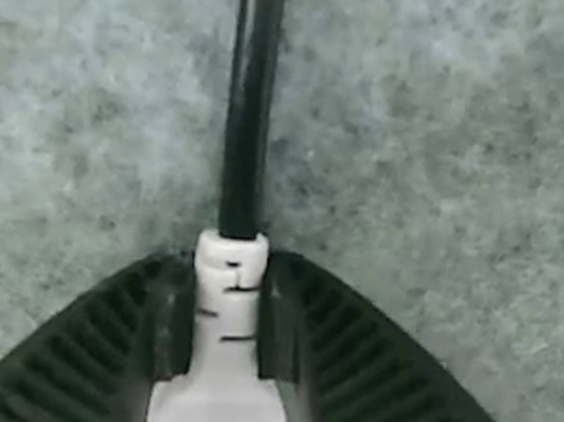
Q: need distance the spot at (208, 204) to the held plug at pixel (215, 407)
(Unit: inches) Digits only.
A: 1.2
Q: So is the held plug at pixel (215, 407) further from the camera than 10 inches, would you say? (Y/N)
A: N
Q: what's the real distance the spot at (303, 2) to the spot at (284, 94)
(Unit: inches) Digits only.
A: 0.5
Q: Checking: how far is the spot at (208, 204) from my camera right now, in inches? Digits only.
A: 4.5
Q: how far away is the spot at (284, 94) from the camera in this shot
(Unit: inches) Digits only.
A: 4.3
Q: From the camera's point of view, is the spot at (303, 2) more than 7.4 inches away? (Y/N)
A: N
